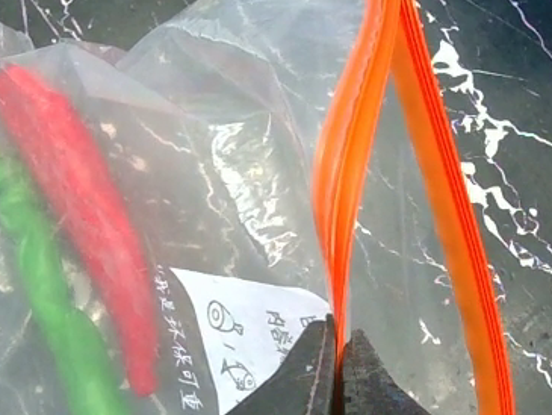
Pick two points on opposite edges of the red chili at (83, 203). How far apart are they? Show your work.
Physical size ≈ 14.9 cm
Endpoints: (15, 65), (155, 351)
Size in pixels = sqrt((155 - 15)^2 + (351 - 65)^2) = 318 px
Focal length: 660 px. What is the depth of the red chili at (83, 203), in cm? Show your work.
Depth = focal length * physical size / size in pixels = 660 * 14.9 / 318 = 30.9 cm
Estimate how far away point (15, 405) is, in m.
0.283
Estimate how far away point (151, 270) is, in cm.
30.7
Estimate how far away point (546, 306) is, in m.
0.346
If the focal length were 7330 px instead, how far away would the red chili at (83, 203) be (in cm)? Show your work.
Depth = focal length * physical size / size in pixels = 7330 * 14.9 / 318 = 343.4 cm
